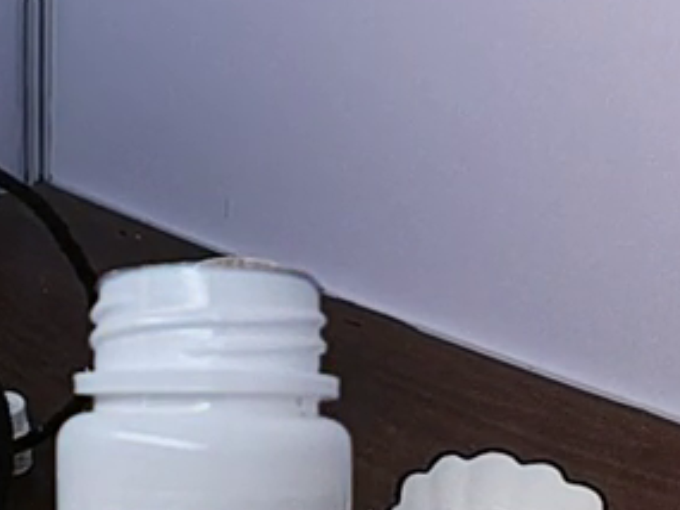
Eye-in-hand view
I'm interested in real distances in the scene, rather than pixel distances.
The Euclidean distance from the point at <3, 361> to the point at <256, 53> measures 39 centimeters.
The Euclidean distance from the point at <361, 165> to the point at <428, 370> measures 20 centimeters.
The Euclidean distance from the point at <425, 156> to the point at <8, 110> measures 56 centimeters.
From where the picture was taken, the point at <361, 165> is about 75 centimeters away.
